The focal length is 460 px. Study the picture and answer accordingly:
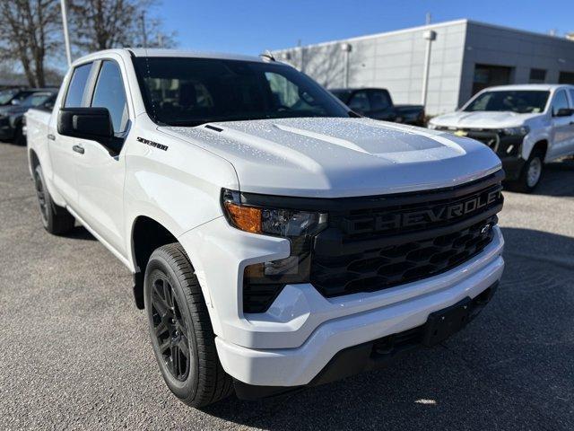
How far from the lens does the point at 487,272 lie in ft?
8.14

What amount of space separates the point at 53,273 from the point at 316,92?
2.84 metres

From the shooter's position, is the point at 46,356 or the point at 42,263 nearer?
the point at 46,356

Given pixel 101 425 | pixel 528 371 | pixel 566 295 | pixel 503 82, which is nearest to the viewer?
pixel 101 425

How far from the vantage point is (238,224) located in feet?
5.99

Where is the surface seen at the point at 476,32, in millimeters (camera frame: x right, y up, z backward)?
(9853, 9480, -24031)

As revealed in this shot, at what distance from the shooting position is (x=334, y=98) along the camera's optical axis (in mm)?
3863

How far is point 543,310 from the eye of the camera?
11.6ft

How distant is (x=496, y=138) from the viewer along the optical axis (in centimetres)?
715

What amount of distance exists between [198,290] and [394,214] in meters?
0.92

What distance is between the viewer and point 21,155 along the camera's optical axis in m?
12.0

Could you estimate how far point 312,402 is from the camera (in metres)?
2.48

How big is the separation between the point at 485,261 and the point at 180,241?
1.62m

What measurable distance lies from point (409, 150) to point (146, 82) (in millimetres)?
1754

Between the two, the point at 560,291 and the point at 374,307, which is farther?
the point at 560,291

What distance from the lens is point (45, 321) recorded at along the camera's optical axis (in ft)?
10.9

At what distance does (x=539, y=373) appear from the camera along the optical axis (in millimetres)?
2738

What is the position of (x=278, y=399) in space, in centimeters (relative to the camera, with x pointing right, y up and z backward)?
(-5, -100, -252)

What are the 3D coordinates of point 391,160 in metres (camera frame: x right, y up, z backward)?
(0.46, 0.24, -2.05)

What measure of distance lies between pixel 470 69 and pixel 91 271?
24.5 metres

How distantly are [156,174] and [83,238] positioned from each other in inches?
130

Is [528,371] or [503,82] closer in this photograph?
[528,371]

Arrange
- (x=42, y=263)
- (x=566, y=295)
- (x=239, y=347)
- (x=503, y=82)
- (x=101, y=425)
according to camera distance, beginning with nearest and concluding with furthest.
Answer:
(x=239, y=347)
(x=101, y=425)
(x=566, y=295)
(x=42, y=263)
(x=503, y=82)
